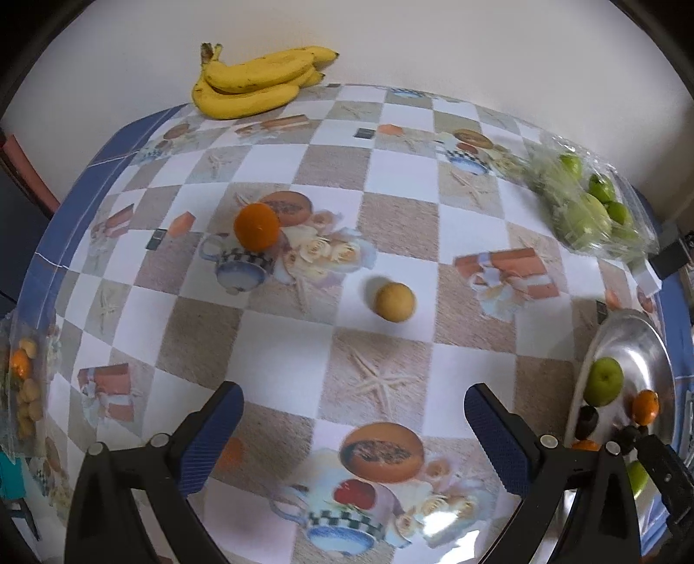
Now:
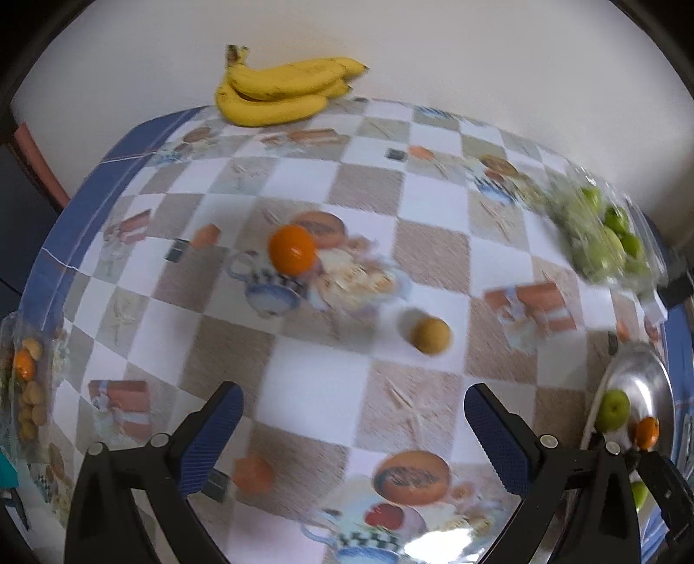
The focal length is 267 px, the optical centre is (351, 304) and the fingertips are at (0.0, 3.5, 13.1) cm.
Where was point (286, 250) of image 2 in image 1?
[251, 228]
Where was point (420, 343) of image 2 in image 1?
[384, 310]
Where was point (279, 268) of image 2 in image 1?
[246, 246]
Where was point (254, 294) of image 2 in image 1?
[223, 273]
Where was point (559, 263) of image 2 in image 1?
[538, 230]
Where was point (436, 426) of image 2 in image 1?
[404, 396]
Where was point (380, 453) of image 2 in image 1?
[346, 425]
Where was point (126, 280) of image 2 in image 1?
[110, 272]
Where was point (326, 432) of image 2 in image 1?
[291, 403]
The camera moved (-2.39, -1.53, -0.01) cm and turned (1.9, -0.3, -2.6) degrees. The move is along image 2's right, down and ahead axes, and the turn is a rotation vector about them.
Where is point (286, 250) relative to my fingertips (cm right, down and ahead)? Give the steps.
Same point in image 1: (251, 228)
Lens distortion: too large to triangulate
Estimated depth ≈ 17.1 cm
Right of the camera ≈ -4.3 cm
Down from the camera ≈ -3.6 cm
From the fingertips = (right, down, depth) − fingertips = (-4.3, -3.6, 17.1) − (0.0, 3.5, 13.1) = (-4.3, -7.1, 4.0) cm
Would closing now pinch that exact spot? no
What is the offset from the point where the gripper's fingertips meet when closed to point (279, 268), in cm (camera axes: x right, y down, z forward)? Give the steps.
Same point in image 1: (246, 246)
Lens distortion: too large to triangulate
Estimated depth ≈ 18.1 cm
Right of the camera ≈ -5.1 cm
Down from the camera ≈ -2.6 cm
From the fingertips = (right, down, depth) − fingertips = (-5.1, -2.6, 18.1) − (0.0, 3.5, 13.1) = (-5.1, -6.1, 5.0) cm
Would closing now pinch that exact spot? no
